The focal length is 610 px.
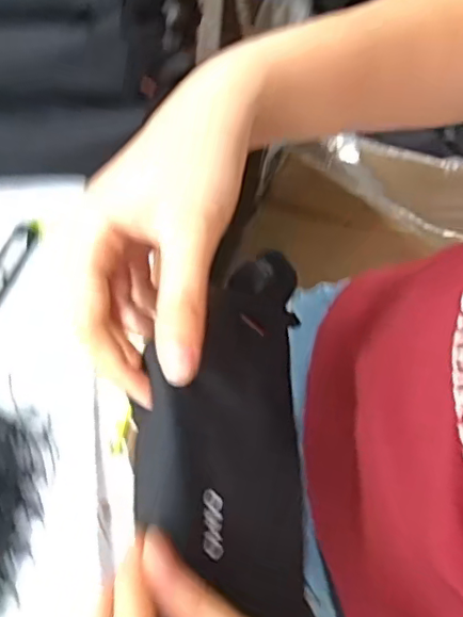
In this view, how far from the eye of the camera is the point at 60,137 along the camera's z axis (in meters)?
0.39

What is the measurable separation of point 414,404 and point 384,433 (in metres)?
0.03

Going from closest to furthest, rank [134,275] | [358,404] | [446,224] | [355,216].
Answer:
[134,275]
[358,404]
[446,224]
[355,216]

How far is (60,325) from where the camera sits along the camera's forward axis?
0.40 meters

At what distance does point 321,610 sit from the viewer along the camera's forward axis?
1.293 ft

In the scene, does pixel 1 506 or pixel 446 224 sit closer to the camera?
pixel 1 506

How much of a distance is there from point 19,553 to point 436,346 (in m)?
0.26

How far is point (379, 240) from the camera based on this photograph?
0.86 metres

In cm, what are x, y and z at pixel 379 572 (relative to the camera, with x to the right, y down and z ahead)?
(7.2, 13.6, 32.8)

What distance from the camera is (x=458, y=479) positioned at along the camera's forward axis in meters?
0.29

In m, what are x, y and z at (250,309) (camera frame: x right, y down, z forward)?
(0.006, 0.001, 0.288)

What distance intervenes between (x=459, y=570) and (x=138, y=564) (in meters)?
0.15

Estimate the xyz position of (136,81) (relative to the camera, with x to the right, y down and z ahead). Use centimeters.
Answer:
(-6.3, -14.4, 38.6)

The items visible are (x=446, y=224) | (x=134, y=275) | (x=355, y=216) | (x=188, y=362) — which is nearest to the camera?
(x=188, y=362)

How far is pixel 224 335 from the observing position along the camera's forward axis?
0.27 m

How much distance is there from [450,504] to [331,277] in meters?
0.59

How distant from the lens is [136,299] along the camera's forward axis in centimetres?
29.4

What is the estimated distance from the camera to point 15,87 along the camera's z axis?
1.239 feet

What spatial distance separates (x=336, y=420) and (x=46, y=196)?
23.9 cm

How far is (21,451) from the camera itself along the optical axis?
0.36 metres

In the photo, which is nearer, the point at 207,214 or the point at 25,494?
the point at 207,214

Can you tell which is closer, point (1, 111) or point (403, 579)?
point (403, 579)

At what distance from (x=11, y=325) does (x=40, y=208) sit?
0.276 ft
